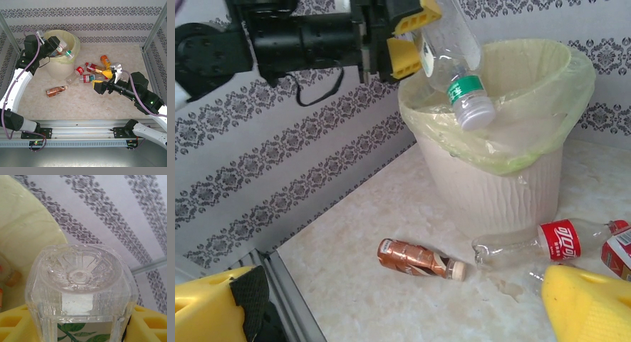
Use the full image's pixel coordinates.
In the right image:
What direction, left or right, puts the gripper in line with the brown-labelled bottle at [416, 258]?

right

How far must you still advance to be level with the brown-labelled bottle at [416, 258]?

roughly 12.6 inches

